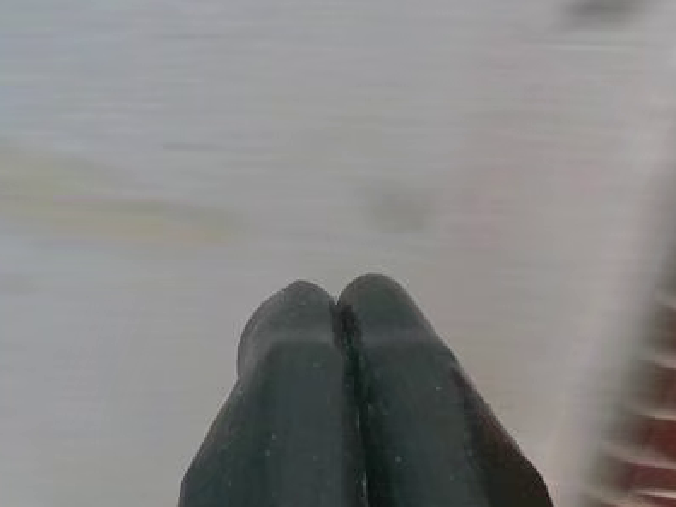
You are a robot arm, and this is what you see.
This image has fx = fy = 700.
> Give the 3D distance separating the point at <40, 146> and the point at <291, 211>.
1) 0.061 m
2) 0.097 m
2)
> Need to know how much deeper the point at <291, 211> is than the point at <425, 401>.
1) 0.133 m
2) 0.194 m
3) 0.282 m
2)
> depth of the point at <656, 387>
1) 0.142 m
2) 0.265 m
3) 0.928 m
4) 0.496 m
2)
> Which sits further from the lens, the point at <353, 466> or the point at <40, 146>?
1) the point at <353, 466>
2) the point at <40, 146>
2)
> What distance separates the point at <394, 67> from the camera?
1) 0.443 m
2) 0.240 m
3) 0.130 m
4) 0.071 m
2)
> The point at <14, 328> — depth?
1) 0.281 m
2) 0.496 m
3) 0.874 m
1)
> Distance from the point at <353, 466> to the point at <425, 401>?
0.010 m
